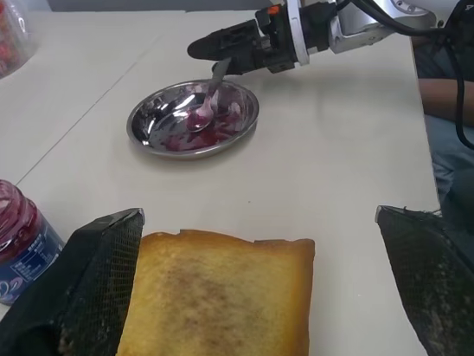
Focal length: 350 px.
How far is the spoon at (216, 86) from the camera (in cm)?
38.1
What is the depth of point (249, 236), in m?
0.270
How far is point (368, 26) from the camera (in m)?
0.307
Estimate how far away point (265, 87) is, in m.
0.421
